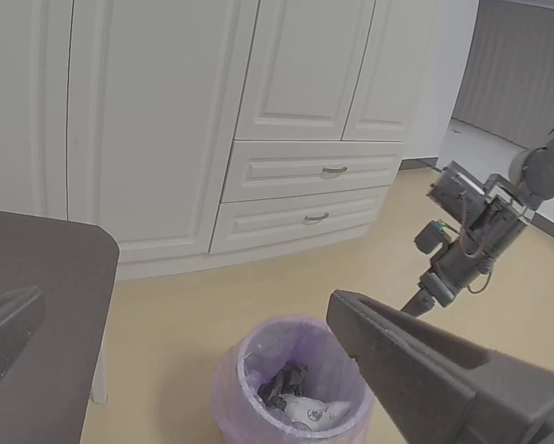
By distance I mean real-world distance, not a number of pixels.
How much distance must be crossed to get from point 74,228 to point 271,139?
592 mm

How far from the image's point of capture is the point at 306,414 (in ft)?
1.694

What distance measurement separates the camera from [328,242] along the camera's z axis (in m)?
1.301

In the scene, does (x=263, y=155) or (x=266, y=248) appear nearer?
(x=263, y=155)

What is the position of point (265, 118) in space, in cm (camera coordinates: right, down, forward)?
(-2.3, -26.2, 78.8)

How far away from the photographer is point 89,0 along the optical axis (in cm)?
39.8

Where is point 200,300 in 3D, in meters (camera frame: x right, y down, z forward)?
(-0.209, 0.229, 0.895)

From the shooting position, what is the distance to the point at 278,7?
62.8 cm

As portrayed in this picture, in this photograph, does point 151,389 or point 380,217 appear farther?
point 380,217

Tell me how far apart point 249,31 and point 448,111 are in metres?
2.490

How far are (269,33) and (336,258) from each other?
0.869 meters

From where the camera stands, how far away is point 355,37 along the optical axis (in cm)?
81.3

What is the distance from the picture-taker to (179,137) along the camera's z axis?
2.218 ft

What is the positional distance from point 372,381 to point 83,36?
0.632 meters

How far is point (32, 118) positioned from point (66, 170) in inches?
5.37

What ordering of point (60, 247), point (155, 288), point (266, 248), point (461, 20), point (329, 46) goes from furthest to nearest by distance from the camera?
point (461, 20) > point (266, 248) > point (155, 288) > point (329, 46) > point (60, 247)

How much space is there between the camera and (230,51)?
0.625 m

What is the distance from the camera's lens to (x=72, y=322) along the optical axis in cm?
24.7

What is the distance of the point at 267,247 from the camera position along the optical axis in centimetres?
110.2

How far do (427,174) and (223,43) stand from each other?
2.410 metres

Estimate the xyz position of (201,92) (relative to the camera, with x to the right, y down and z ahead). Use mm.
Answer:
(-161, -284, 643)

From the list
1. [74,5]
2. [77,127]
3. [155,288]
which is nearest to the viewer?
[74,5]

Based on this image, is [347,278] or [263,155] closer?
[263,155]
